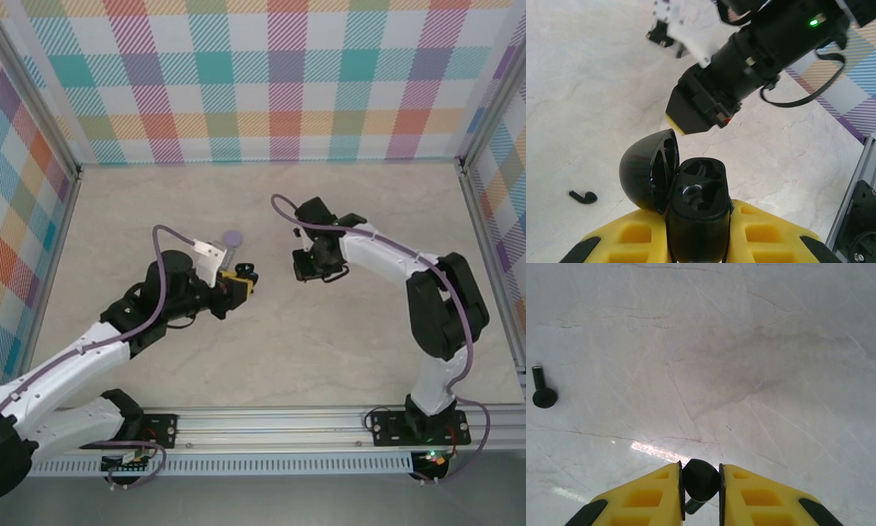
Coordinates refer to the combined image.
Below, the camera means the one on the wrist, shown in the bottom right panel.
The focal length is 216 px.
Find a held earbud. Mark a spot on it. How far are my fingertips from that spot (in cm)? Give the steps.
Where the fingertips would meet: at (701, 476), depth ≈ 9.3 cm
Held earbud: at (701, 478), depth ≈ 8.4 cm
Ahead = object depth - fingertip depth = 8.4 - 9.3 = -0.9 cm
Right of the fingertips ≈ 0.0 cm
Down from the fingertips ≈ -0.2 cm
Straight-line distance = sqrt(ahead^2 + right^2 + down^2) = sqrt((-0.9)^2 + 0.0^2 + (-0.2)^2) = 0.9 cm
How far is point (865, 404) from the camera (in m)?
0.129
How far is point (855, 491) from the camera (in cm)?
14.0
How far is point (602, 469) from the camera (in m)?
0.172
